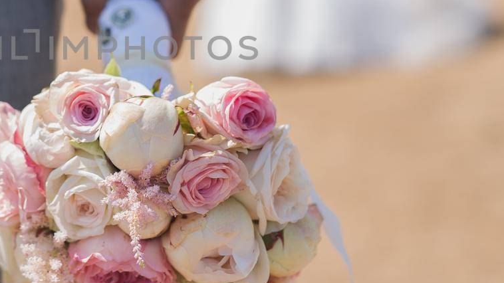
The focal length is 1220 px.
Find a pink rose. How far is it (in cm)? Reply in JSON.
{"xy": [118, 264], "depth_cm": 89.8}
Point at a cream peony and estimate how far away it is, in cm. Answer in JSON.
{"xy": [217, 248], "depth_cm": 89.1}
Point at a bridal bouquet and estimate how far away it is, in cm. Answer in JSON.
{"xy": [142, 208], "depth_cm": 87.9}
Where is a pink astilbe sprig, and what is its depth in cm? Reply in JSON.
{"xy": [41, 269], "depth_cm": 90.3}
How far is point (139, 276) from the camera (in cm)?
91.2
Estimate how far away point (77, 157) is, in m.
0.904
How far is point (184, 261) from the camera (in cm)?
89.5
